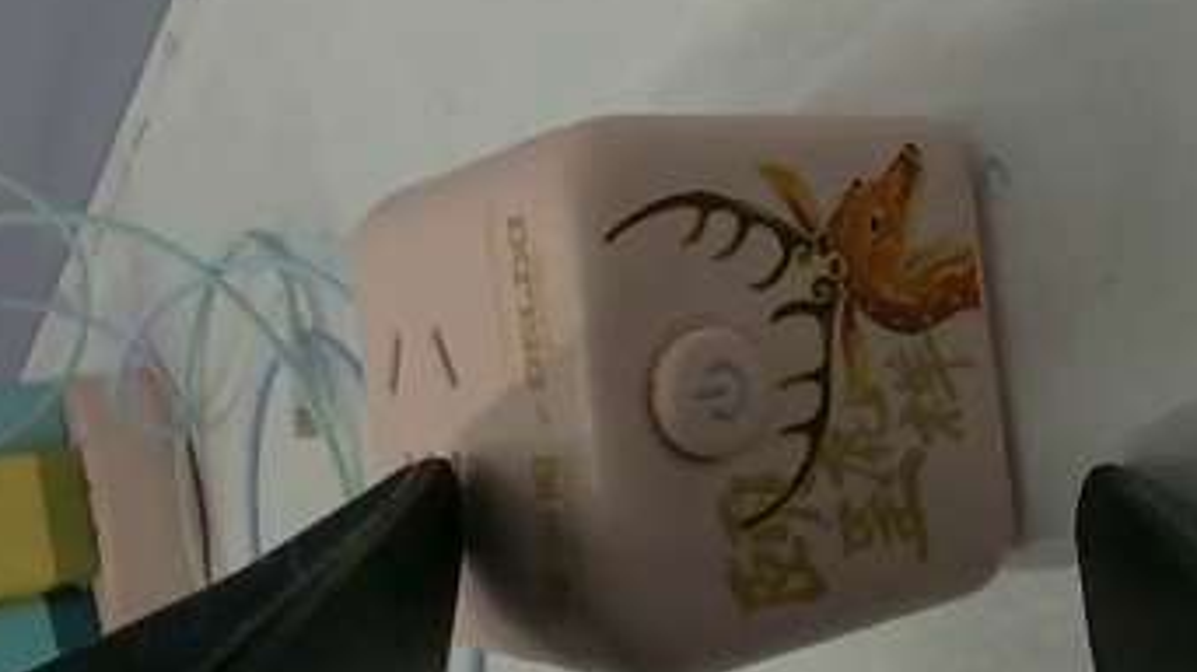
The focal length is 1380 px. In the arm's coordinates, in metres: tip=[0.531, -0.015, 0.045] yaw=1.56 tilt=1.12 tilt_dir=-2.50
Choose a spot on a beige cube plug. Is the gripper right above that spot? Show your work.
Beige cube plug: pixel (694, 344)
Going straight down, the gripper lands at: (774, 499)
Error right in the picture ≈ 0.010 m (as if seen from straight overhead; perspective puts the point's pixel left of the landing spot)
Error up in the picture ≈ 0.018 m
Picture right, in the arm's axes = (cos(yaw), sin(yaw)) = (cos(1.56), sin(1.56)) = (0.011, 1.000)
Picture up, in the arm's axes = (-sin(yaw), cos(yaw)) = (-1.000, 0.011)
Move = error right × picture right + error up × picture up = 0.010 × (0.011, 1.000) + 0.018 × (-1.000, 0.011) = (-0.018, 0.010) m
Target = tip + move = (0.531, -0.015) + (-0.018, 0.010) = (0.513, -0.005) m
Distance to move = √((-0.018)² + 0.010²) = 0.021 m
Lined up (within 0.02 m)? 0.021 ≥ 0.02, so no
